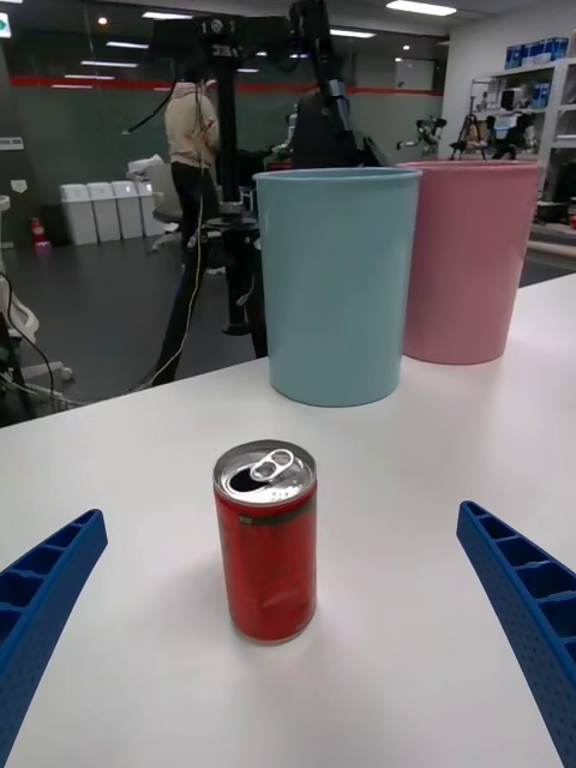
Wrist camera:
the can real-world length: 11.1 centimeters
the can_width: 4.9 centimeters
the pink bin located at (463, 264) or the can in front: The can
